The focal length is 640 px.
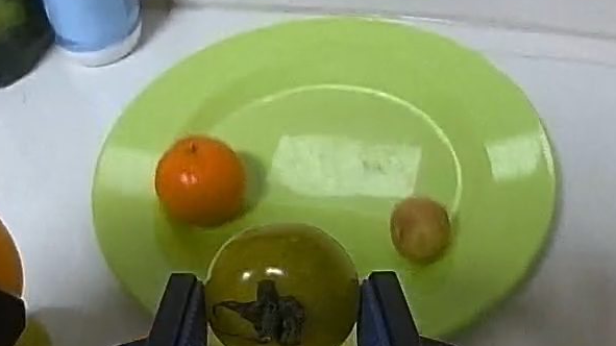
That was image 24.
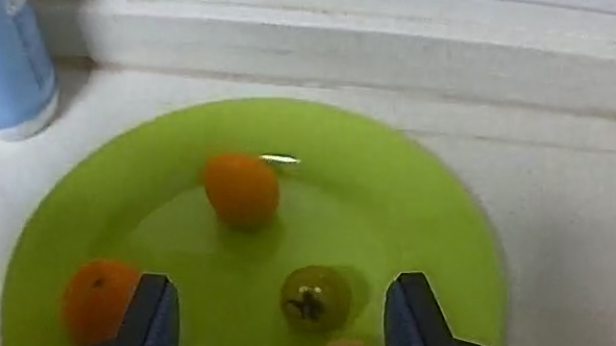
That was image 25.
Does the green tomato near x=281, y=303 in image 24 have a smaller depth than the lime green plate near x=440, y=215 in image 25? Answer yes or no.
yes
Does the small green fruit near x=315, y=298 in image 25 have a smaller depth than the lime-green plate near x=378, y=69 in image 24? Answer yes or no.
yes
